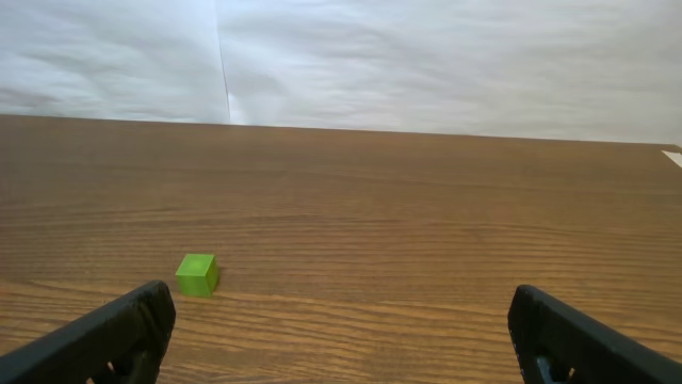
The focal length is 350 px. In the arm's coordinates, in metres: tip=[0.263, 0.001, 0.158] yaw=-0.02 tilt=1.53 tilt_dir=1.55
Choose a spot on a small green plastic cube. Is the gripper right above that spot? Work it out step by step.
Small green plastic cube: pixel (197, 271)
Spot straight below the gripper: below the image
Error right in the image ≈ -0.123 m
Error up in the image ≈ 0.153 m
Image right, in the arm's axes = (cos(yaw), sin(yaw)) = (cos(-0.02), sin(-0.02)) = (1.000, -0.020)
Image up, in the arm's axes = (-sin(yaw), cos(yaw)) = (0.020, 1.000)
Move = error right · image right + error up · image up = -0.123 · (1.000, -0.020) + 0.153 · (0.020, 1.000) = (-0.120, 0.155) m
Target = tip + move = (0.263, 0.001) + (-0.120, 0.155) = (0.143, 0.156) m
Length of the move = √((-0.120)² + 0.155²) = 0.196 m
Lined up (within 0.02 m)? 0.196 ≥ 0.02, so no
